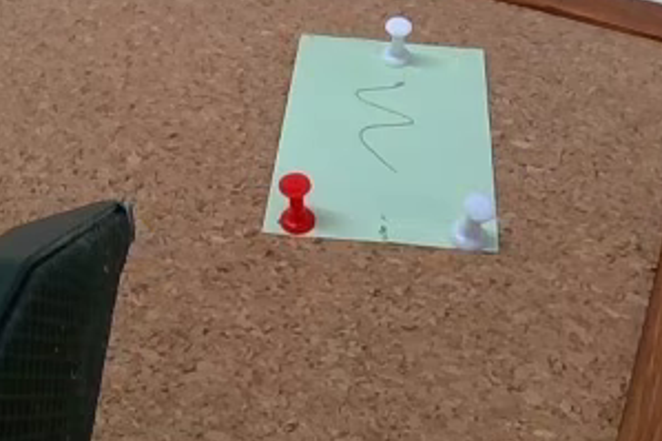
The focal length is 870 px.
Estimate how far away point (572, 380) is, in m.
0.161
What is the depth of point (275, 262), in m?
0.180
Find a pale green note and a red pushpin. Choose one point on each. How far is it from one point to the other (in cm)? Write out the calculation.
Pale green note: pixel (384, 142), depth ≈ 20.8 cm
Red pushpin: pixel (300, 202), depth ≈ 18.6 cm
Offset in the image plane ≈ 2.3 cm
Depth offset = 20.8 - 18.6 = 2.2 cm
Total distance = √(offset in the image plane² + depth offset²) = √(2.3² + 2.2²) = 3.2 cm
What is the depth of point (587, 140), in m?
0.214
